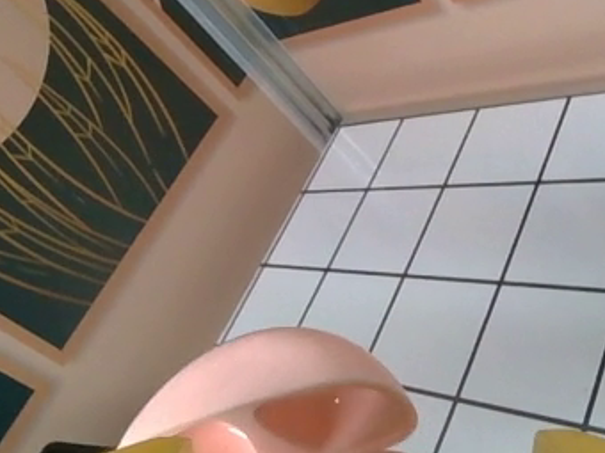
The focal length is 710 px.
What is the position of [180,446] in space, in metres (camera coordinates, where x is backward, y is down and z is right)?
(-0.088, 0.027, -0.015)

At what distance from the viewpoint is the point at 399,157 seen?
735mm

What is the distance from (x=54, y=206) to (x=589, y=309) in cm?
49.9

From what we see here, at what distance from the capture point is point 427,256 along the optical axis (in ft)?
2.029

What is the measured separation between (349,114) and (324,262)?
0.248 m

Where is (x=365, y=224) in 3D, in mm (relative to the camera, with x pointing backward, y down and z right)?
(-701, -2, 64)

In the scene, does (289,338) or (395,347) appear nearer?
(289,338)

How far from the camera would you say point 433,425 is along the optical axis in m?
0.509

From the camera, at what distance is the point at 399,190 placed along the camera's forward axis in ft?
2.301

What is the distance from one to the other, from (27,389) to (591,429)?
0.508 metres

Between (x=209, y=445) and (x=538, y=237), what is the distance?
19.22 inches

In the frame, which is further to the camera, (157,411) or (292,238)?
(292,238)

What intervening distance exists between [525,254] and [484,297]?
0.047m

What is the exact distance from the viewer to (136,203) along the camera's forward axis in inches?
29.68

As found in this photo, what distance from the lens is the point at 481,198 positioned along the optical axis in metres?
0.619

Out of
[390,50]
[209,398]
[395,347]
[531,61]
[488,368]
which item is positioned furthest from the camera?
[390,50]

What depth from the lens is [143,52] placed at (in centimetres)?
75.7

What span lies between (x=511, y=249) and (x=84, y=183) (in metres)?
0.423

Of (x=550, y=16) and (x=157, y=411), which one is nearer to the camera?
(x=157, y=411)

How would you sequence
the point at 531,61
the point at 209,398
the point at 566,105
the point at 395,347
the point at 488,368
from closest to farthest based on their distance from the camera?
the point at 209,398
the point at 488,368
the point at 395,347
the point at 566,105
the point at 531,61

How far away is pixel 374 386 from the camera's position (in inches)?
3.90

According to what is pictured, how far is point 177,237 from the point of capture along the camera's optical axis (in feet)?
2.570

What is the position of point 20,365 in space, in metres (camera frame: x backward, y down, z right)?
(-0.679, 0.130, -0.264)
